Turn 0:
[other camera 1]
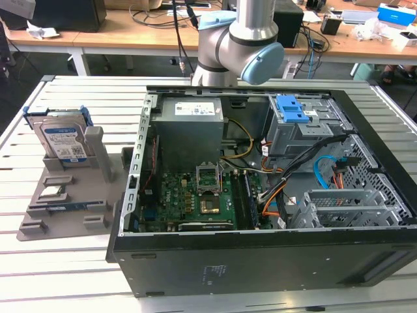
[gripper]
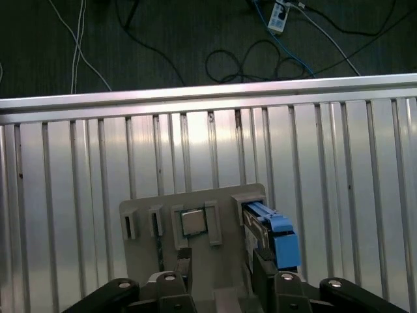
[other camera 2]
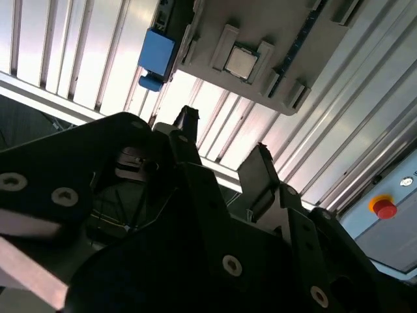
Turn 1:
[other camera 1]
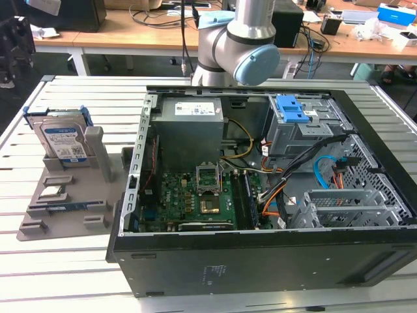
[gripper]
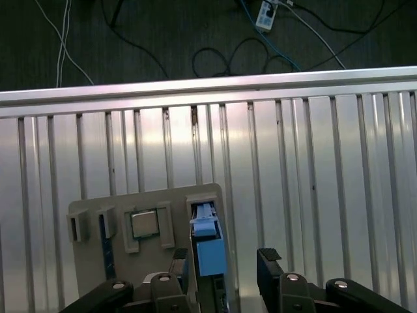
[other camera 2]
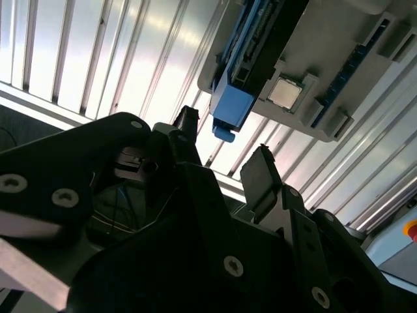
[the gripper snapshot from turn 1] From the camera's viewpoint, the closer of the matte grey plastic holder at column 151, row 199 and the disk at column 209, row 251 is the disk.
